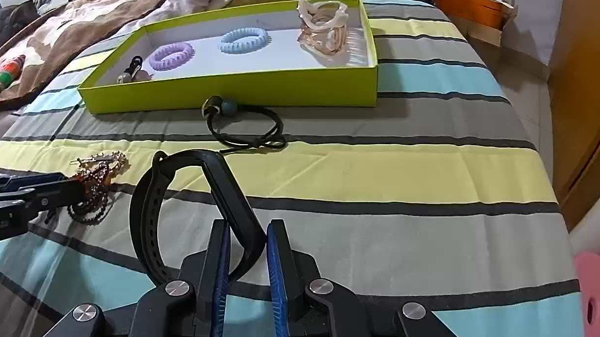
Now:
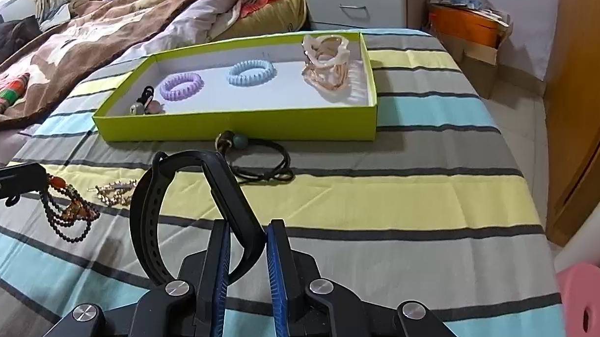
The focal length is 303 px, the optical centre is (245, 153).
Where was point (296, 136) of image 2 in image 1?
[290, 101]
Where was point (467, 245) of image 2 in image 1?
[479, 222]
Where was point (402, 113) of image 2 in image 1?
[405, 79]
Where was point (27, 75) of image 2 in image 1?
[22, 57]
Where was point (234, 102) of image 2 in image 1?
[225, 68]
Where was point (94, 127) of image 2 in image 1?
[81, 101]
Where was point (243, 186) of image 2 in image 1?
[230, 154]
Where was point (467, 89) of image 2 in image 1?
[474, 59]
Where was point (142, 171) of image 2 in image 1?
[126, 144]
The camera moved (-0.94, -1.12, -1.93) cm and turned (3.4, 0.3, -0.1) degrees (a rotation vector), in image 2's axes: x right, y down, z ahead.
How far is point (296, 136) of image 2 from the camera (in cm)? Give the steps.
In image 1: (290, 101)
Lens distortion: small
Corrected for the turn = (290, 101) rotated by (-3.4, -0.3, 0.1) degrees = (288, 119)
Shift in y = 119 - 136 = -17 px
Pixels from centre = 119 - 153 = -34 px
Depth = (focal length * move down - pixels from centre * move ahead) / shift = (303 * (-1.12) - (-34) * (-1.93)) / (-17) = (-339.36 - 65.62) / (-17) = -404.98 / (-17) = 23.8 cm
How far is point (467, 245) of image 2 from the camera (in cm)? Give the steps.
In image 1: (479, 222)
Lens distortion: too large to triangulate
Depth by eye ~ 14.1 cm
